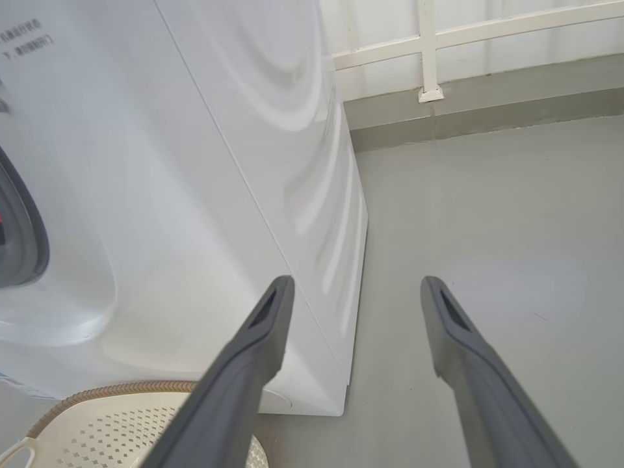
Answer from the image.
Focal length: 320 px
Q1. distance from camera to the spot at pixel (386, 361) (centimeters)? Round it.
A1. Around 46 cm.

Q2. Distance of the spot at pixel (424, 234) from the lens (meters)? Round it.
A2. About 0.62 m.

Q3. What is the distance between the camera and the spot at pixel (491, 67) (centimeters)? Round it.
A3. Looks like 94 cm.

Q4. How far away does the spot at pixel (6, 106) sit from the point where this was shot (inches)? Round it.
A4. Depth: 7 in.

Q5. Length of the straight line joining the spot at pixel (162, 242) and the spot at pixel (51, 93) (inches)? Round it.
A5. Estimated: 4 in.

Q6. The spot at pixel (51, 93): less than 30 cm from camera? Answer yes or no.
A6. yes

